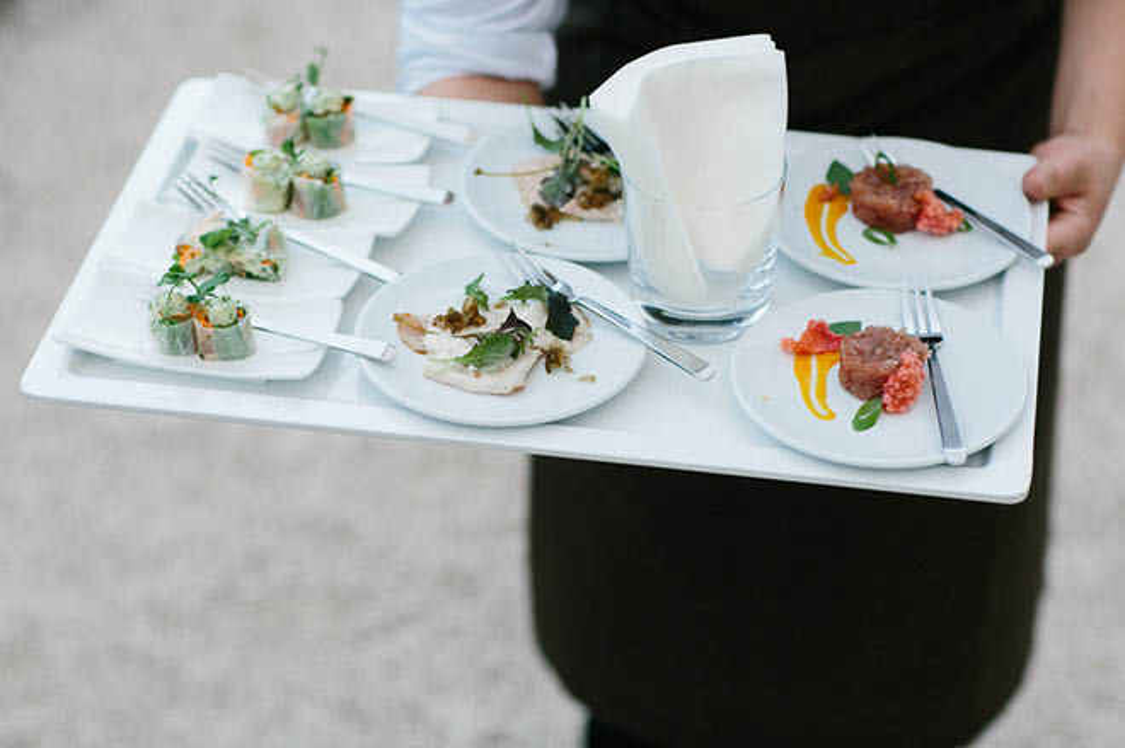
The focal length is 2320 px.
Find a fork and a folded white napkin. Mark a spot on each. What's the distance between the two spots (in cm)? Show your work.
Fork: at (357, 183), depth: about 148.2 cm
Folded white napkin: at (699, 150), depth: about 129.2 cm
Gap across the image: about 20.8 cm
Depth gap = 148.2 - 129.2 = 19.0 cm
Total distance = sqrt(gap across the image^2 + depth gap^2) = sqrt(20.8^2 + 19.0^2) = 28.2 cm
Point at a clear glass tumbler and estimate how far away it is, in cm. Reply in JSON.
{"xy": [701, 263], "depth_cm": 133.5}
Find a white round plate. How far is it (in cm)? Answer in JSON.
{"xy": [892, 437], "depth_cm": 128.7}
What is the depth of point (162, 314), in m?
1.341
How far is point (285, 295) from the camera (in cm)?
140.3
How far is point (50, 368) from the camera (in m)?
1.344
